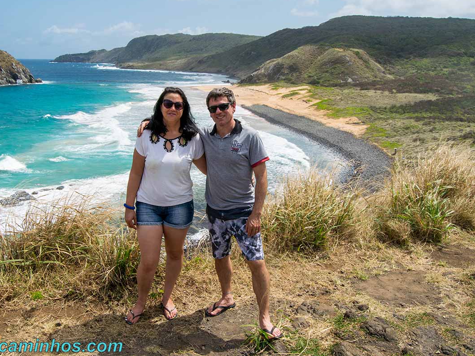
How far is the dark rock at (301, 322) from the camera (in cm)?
295.1
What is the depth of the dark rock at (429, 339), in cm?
266.6
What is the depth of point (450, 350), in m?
2.545
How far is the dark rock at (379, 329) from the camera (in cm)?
279.5
